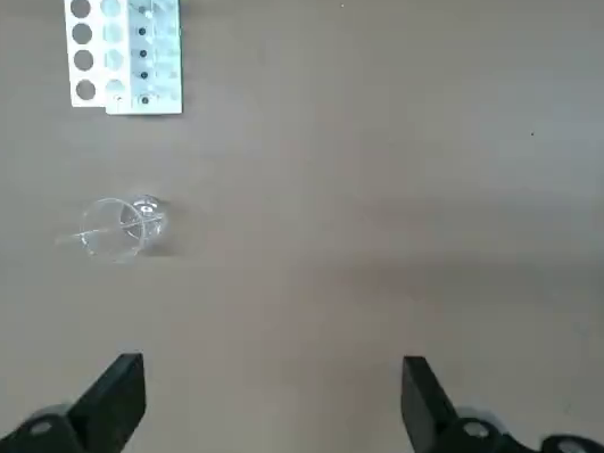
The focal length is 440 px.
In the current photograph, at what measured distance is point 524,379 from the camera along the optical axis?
635 millimetres

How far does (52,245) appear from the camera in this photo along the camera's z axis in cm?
61.9

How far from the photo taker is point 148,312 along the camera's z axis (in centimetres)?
63.1

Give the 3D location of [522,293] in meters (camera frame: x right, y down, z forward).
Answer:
(0.308, 0.093, 0.617)

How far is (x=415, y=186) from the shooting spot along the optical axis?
0.598 metres

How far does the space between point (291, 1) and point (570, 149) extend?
1.373 feet

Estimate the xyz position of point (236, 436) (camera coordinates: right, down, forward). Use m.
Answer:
(-0.098, 0.311, 0.656)

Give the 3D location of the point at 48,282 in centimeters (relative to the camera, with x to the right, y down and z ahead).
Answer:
(-36.3, 8.1, 62.7)

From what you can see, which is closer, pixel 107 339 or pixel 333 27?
pixel 333 27

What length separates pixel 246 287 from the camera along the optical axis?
623 millimetres

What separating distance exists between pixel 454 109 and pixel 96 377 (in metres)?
0.633

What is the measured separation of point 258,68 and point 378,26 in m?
0.165

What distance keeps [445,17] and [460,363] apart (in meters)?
0.474

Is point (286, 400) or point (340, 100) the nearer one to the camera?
point (340, 100)

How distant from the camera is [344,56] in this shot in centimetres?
57.5

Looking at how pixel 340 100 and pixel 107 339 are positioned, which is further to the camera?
pixel 107 339

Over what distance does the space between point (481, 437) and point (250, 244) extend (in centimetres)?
53.2

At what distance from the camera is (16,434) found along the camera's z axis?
0.095 m

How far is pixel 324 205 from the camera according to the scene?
60.4cm

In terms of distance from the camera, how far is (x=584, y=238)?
60.4 centimetres

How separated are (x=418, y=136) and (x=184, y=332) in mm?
426
